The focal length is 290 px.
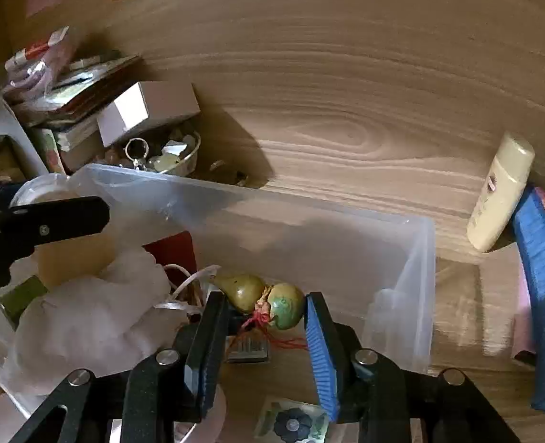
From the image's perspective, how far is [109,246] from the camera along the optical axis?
145 millimetres

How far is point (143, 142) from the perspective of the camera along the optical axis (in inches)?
9.24

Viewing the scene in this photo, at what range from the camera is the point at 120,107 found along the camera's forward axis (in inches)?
8.48

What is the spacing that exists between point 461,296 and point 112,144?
0.324m

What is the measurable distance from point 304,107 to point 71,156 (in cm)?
22.2

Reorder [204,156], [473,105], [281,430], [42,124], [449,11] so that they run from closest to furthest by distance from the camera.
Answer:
[281,430] → [449,11] → [473,105] → [42,124] → [204,156]

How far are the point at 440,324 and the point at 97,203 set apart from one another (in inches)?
8.71

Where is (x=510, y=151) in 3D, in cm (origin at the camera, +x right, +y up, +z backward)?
(17.3, 5.2, -15.8)

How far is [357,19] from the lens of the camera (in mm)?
177

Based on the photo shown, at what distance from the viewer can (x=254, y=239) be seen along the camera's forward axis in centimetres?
18.7

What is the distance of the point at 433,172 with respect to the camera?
0.235 metres

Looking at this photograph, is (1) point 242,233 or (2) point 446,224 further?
(2) point 446,224

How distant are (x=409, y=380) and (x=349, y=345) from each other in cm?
2.2

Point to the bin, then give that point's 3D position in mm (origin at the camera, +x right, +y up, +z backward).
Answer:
(406,246), at (71, -13, -143)

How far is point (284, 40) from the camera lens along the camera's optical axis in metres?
0.208

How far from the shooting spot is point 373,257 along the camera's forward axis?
0.158m

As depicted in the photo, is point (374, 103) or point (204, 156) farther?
point (204, 156)

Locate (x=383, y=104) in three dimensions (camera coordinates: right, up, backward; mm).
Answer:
(91, 96, -217)

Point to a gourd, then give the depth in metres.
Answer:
[268,296], 0.114 metres
